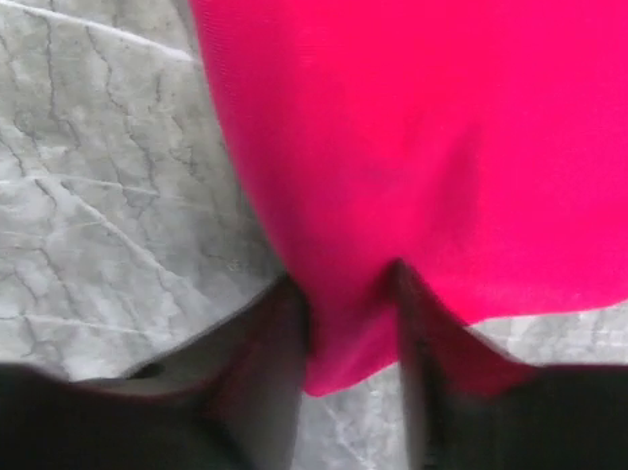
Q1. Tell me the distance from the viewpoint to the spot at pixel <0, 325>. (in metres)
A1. 0.140 m.

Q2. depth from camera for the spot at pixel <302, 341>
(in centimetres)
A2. 12.5 cm.

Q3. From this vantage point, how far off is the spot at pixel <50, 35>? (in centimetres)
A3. 10.9 cm.

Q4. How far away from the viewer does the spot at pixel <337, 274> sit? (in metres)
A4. 0.140 m.

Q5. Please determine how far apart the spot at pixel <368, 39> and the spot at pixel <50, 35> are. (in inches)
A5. 2.5 in.

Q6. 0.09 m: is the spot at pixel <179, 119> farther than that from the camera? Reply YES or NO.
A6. YES.

